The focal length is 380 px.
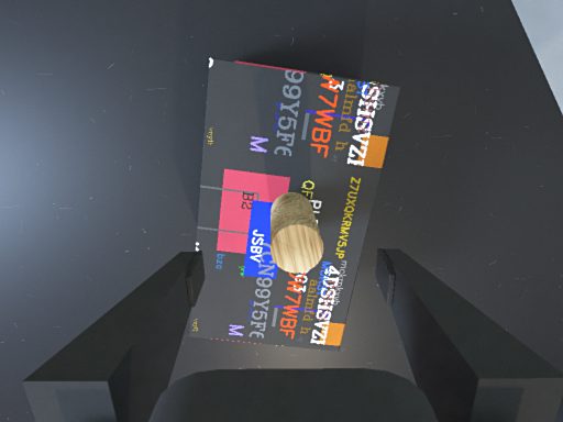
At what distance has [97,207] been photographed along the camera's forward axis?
1.052 ft

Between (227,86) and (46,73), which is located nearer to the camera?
(227,86)

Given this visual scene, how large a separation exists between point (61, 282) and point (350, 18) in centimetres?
32.7

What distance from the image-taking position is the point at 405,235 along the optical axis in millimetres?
336

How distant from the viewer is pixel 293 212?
0.612ft

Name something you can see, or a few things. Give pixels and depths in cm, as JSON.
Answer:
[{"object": "box", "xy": [268, 160], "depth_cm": 21.2}, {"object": "cylinder", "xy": [295, 233], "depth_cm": 17.3}]

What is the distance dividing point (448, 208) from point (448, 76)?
0.108 meters

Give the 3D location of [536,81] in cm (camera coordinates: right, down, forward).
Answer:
(19.5, -9.9, 29.5)

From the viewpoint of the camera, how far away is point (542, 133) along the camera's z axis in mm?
308

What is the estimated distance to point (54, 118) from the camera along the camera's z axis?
0.970 feet

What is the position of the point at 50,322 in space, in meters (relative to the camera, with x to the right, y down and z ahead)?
(-0.216, 0.104, 0.358)

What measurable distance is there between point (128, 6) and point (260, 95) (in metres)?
0.147

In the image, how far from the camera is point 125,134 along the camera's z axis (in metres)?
0.301

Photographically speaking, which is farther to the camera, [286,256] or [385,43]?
[385,43]

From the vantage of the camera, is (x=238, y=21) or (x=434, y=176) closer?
(x=238, y=21)

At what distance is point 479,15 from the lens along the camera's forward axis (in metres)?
0.278

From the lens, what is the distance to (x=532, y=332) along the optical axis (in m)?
0.374

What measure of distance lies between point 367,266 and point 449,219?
0.265 ft
